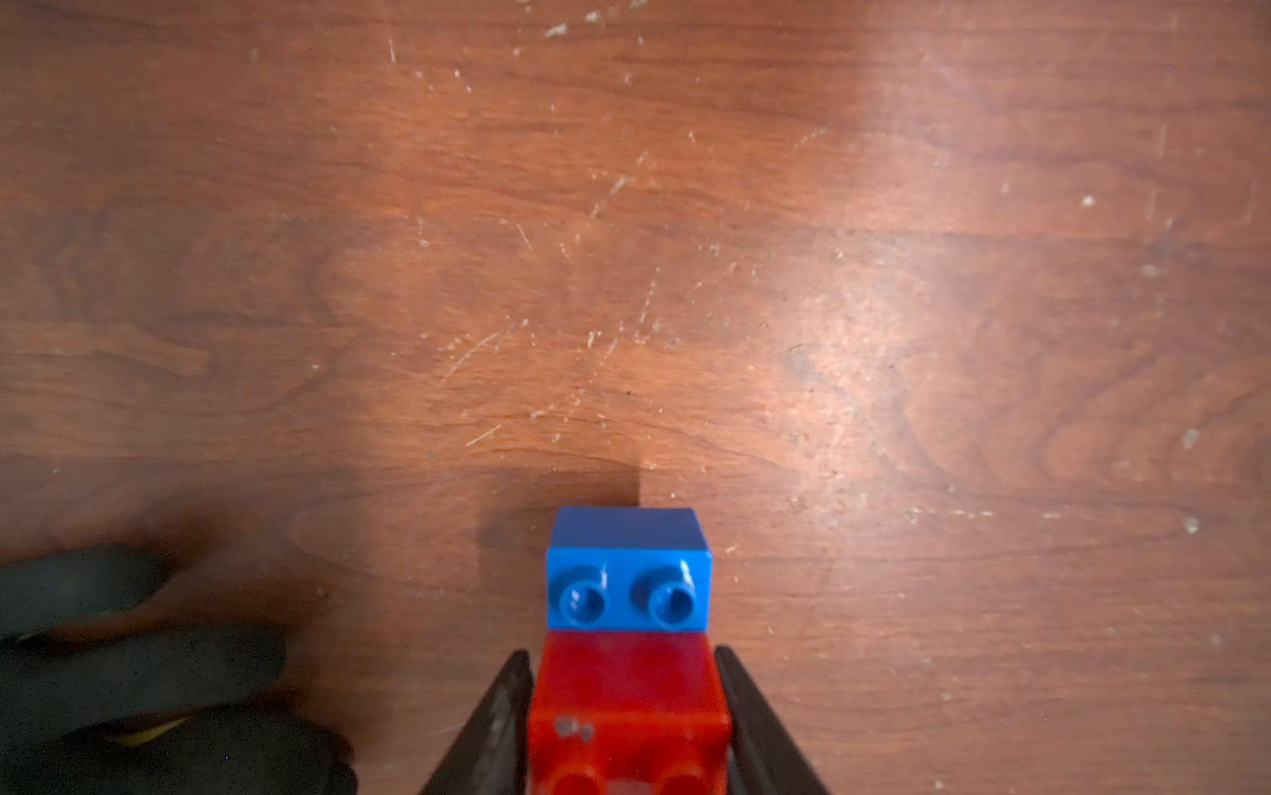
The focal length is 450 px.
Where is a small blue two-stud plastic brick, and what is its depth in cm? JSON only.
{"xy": [629, 558], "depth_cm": 8.6}
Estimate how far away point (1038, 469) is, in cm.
12.6
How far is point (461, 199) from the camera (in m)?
0.110
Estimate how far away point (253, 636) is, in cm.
11.6
